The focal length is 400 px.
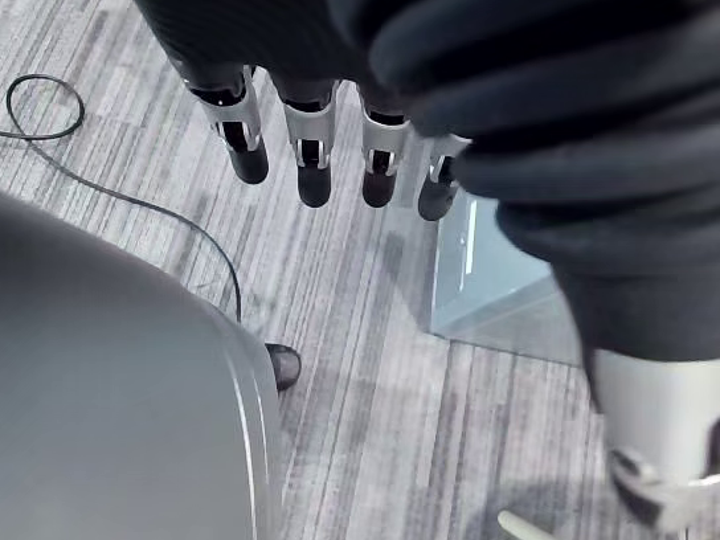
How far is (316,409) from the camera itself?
579mm

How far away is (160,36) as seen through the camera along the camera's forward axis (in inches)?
2.67

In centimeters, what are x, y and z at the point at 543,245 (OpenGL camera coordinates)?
(3.6, 0.5, -7.5)

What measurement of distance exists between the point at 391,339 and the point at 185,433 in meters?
0.475

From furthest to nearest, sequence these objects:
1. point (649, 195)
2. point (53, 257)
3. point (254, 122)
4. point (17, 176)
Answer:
point (17, 176), point (53, 257), point (254, 122), point (649, 195)

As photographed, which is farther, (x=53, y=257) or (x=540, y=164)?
(x=53, y=257)

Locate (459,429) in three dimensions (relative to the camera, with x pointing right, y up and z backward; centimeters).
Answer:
(15.2, -24.2, -58.8)

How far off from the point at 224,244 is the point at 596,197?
0.635 m

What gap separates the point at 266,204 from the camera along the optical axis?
0.676 metres

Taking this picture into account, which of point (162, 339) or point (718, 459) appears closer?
point (718, 459)

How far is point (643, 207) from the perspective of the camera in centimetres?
6.1

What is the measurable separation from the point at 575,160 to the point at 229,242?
0.634m

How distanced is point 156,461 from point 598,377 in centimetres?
15.2

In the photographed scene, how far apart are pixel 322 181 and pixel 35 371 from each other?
115mm

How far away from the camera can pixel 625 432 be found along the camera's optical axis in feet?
0.288

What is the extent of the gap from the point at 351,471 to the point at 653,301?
1.854ft

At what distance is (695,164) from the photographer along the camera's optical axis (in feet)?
0.170

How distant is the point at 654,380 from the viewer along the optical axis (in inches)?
3.01

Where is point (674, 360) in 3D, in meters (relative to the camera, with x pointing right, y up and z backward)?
(0.061, -0.018, -0.073)

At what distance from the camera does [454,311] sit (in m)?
0.535

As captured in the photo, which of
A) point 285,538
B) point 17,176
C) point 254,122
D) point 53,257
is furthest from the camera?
point 17,176

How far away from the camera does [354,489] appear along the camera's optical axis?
0.550 metres

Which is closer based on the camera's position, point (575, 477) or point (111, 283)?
point (111, 283)
